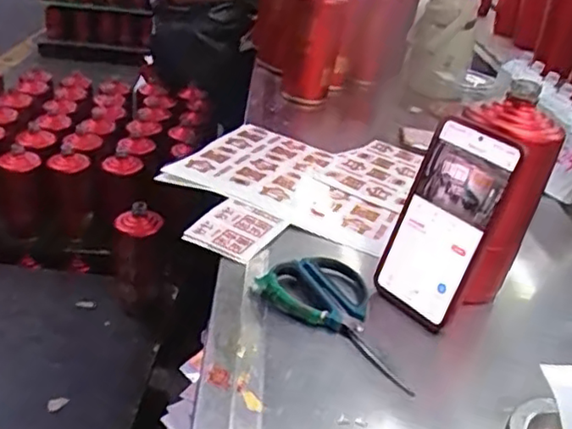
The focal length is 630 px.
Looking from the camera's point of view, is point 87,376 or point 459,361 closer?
point 459,361

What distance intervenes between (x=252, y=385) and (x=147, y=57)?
8.021ft

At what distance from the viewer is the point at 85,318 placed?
1037mm

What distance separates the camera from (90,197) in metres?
1.228

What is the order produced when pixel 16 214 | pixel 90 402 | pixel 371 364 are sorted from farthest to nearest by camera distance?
pixel 16 214
pixel 90 402
pixel 371 364

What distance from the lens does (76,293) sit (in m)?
1.099

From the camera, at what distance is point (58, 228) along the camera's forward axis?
1.233 m

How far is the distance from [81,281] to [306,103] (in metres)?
0.514

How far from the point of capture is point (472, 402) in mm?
469

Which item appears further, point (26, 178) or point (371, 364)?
point (26, 178)

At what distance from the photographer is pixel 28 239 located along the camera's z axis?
4.048 ft

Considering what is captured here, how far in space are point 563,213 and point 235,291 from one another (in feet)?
1.701

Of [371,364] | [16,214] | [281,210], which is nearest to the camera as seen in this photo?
[371,364]

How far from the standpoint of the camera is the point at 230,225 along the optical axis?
62.8cm

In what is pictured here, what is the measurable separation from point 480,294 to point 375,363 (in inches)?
5.86

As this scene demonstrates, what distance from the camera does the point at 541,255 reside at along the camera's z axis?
0.752 m

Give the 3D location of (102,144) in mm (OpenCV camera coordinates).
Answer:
(-387, -148, 1333)

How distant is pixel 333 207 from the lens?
72.0 cm

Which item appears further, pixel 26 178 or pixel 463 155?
pixel 26 178

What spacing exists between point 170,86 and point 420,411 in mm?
1305

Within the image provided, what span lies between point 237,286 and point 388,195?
28.8cm

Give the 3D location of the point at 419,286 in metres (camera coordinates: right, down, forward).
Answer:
(0.114, 0.061, 0.545)

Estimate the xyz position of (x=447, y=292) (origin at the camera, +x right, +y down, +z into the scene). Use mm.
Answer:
(135, 66, 533)
